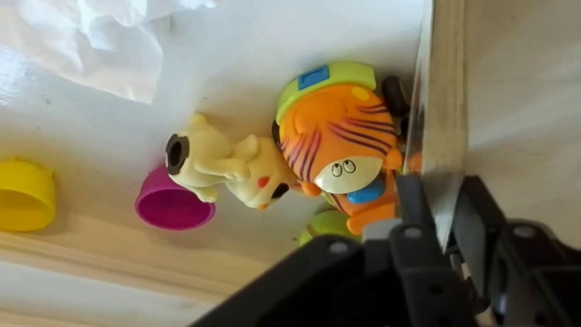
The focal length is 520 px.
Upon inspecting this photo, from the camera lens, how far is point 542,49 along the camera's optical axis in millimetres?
343

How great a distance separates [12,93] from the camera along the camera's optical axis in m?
0.370

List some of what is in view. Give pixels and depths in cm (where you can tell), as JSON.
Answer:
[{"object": "purple cup", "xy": [172, 204], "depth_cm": 43.5}, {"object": "orange toy", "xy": [344, 132], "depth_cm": 32.9}, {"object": "book", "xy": [448, 46]}, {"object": "yellow cup", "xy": [11, 197], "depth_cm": 42.8}, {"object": "cream dog toy", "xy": [237, 163], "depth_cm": 36.3}]

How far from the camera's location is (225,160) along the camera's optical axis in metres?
0.362

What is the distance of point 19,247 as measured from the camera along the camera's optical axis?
16.65 inches

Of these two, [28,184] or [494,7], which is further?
[28,184]

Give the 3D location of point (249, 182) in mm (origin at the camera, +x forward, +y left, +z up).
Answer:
(381, 29, -13)

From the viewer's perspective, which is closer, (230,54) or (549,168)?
(230,54)

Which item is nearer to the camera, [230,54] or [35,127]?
[230,54]

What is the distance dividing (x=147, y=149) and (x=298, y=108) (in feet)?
0.464

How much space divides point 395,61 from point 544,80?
117 mm

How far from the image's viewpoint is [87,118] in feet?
1.287

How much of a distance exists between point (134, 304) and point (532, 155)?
369 mm

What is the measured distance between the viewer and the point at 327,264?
11.3 cm

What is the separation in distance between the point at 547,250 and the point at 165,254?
444mm

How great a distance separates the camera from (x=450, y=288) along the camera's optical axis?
9.7cm

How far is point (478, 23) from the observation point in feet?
1.069

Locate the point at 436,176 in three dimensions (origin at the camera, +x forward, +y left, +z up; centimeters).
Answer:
(15.6, -4.4, -0.4)
